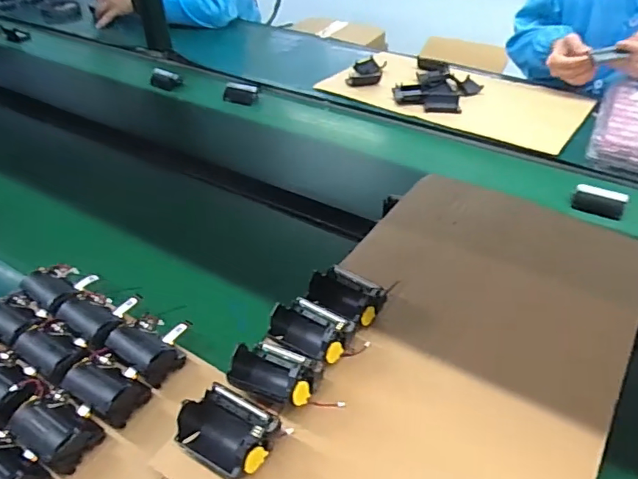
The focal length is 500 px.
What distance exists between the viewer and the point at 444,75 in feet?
3.534

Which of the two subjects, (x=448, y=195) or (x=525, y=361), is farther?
(x=448, y=195)

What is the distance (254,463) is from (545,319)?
0.308 meters

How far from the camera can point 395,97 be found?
3.221 ft

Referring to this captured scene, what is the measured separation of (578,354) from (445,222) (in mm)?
228

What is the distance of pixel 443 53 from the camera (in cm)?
174.8

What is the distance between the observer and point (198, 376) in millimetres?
510

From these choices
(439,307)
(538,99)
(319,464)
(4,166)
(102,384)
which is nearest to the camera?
(319,464)

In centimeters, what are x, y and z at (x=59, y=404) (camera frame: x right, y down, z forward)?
(-24.0, 15.2, 46.5)

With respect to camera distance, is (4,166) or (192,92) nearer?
(4,166)

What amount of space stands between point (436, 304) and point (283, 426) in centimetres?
20.7

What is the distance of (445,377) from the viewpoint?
0.459 m

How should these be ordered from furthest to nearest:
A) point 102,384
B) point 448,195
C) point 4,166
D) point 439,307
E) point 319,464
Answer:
point 4,166 → point 448,195 → point 439,307 → point 102,384 → point 319,464

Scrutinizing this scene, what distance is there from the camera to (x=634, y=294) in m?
0.523

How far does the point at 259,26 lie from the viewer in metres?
1.398

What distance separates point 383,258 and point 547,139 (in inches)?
18.78

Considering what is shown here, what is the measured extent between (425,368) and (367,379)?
57 millimetres

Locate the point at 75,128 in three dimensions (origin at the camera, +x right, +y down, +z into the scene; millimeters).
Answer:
(-454, -206, 939)

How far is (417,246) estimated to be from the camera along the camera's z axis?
0.604 meters

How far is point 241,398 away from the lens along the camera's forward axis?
0.411 metres

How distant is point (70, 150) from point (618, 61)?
105.6 cm

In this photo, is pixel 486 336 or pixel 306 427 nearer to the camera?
pixel 306 427

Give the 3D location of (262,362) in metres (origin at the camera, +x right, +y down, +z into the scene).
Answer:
(-0.052, 0.114, 0.468)
